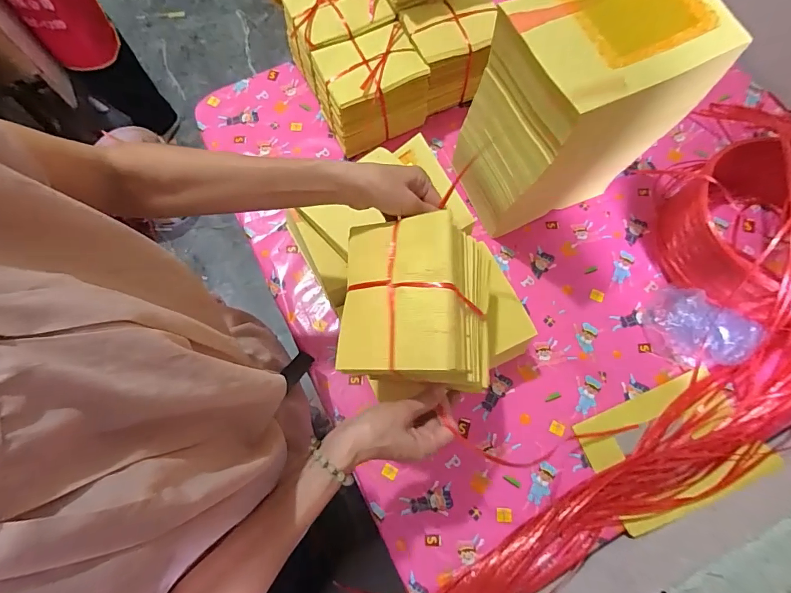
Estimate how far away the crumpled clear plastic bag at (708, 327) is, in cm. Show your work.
Edge pixels: (647, 302), (745, 358)
Actual size ≈ 17.4 cm
Size in pixels = √((745 - 647)² + (358 - 302)²) = 113 px
Focal length ≈ 400 px
Depth = focal length · actual size / size in pixels = 400 · 17.4 / 113 = 61.6 cm
